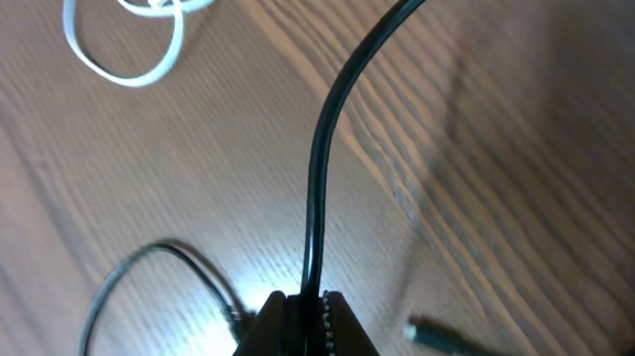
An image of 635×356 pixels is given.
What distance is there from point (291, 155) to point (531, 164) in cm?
13.0

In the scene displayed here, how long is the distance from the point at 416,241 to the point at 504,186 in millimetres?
54

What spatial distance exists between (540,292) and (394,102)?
0.126 metres

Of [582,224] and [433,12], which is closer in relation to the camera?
[582,224]

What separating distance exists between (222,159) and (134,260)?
0.289ft

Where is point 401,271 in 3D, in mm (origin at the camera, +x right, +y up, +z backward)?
(46, -52, -196)

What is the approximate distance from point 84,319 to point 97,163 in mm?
105

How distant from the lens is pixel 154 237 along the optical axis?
22.5cm

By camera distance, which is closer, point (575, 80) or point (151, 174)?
point (575, 80)

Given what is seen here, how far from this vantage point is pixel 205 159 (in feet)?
0.733

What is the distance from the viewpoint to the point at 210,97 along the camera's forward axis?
22.7 centimetres

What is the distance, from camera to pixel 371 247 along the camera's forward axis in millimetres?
200

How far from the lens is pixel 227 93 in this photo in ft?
0.737

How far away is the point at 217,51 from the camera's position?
0.229 meters

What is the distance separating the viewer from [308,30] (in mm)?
219

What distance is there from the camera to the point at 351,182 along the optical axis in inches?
8.10

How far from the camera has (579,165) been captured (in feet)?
0.610

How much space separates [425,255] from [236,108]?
142 millimetres

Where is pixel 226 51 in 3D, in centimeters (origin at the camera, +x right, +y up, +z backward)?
(-5.8, 8.1, -22.8)

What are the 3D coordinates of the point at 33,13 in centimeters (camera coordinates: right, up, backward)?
(-21.0, 12.2, -25.9)
